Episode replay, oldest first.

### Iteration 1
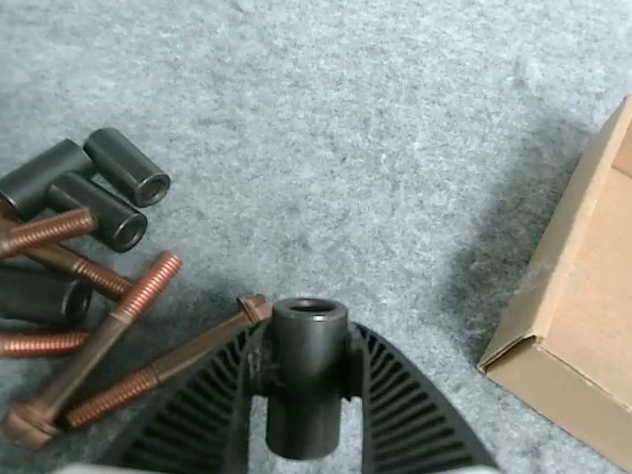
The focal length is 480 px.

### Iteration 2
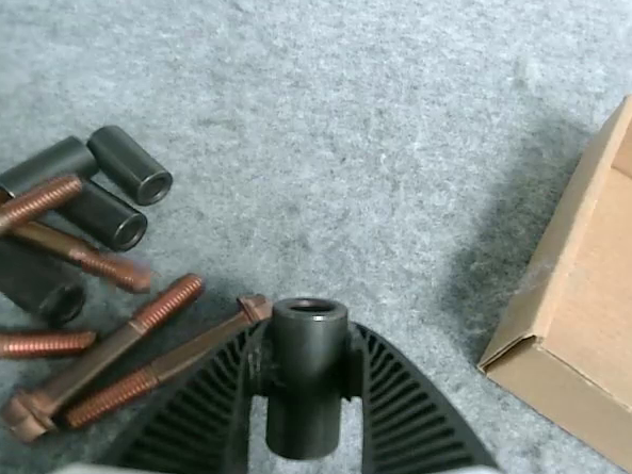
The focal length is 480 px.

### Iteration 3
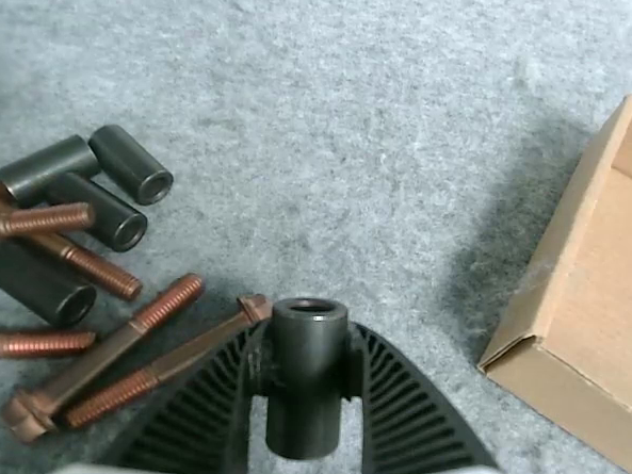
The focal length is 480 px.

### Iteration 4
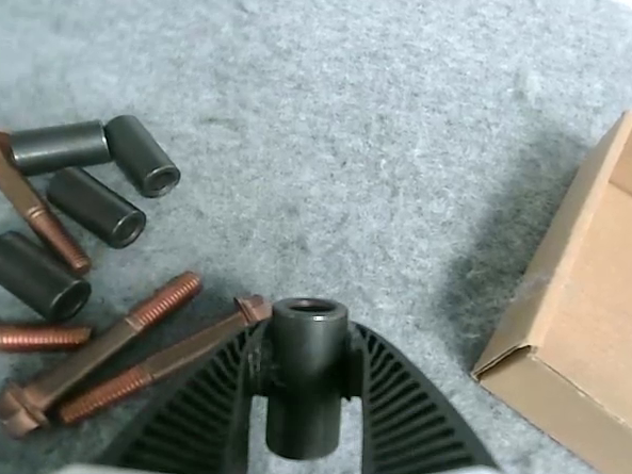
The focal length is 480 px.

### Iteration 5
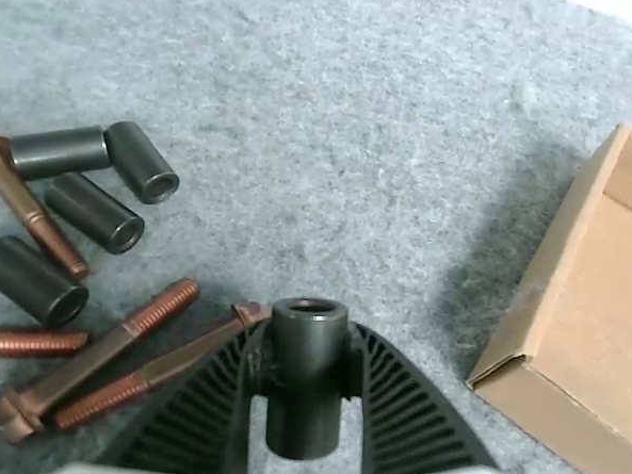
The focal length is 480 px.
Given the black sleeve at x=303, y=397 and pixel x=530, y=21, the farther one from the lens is pixel x=530, y=21.
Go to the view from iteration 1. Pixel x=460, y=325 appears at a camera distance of 18.6 cm.
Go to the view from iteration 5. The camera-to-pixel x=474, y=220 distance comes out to 22.6 cm.
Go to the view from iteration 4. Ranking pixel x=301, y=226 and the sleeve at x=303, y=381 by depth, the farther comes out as pixel x=301, y=226.
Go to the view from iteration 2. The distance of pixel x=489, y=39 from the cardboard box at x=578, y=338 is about 19.0 cm.
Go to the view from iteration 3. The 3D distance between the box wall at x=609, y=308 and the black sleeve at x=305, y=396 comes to 15.2 cm.
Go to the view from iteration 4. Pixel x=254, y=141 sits 22.2 cm from the camera.
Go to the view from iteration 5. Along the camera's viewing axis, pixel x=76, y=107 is 21.7 cm out.
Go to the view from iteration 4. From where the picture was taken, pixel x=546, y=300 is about 15.6 cm away.
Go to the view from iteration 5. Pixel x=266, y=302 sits 18.4 cm from the camera.
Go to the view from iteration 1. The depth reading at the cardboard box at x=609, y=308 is 19.8 cm.
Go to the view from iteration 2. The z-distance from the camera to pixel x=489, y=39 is 29.1 cm.
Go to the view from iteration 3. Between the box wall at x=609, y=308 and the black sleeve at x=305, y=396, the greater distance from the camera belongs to the box wall.
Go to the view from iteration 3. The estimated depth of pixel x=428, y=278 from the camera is 19.6 cm.
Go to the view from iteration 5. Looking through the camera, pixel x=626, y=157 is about 22.5 cm away.
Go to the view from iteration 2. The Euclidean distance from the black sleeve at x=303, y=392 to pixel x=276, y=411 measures 0.9 cm.
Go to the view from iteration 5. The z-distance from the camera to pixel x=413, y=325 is 19.0 cm.
